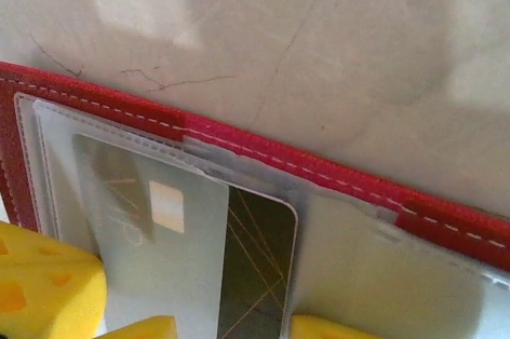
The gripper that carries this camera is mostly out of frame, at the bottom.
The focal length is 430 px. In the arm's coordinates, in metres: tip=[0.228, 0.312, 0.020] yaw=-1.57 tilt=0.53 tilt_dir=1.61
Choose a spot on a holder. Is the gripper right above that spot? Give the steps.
Holder: pixel (242, 145)
Where the gripper would land: (243, 323)
Error right in the image ≈ 0.000 m
Error up in the image ≈ 0.043 m
Image right, in the arm's axes = (cos(yaw), sin(yaw)) = (cos(-1.57), sin(-1.57)) = (0.001, -1.000)
Image up, in the arm's axes = (-sin(yaw), cos(yaw)) = (1.000, 0.001)
Move = error right × image right + error up × image up = 0.000 × (0.001, -1.000) + 0.043 × (1.000, 0.001) = (0.043, 0.000) m
New position = tip + move = (0.228, 0.312) + (0.043, 0.000) = (0.271, 0.312) m
Length of the move = √(0.043² + 0.000²) = 0.043 m
Lined up (within 0.02 m)? 0.043 ≥ 0.02, so no
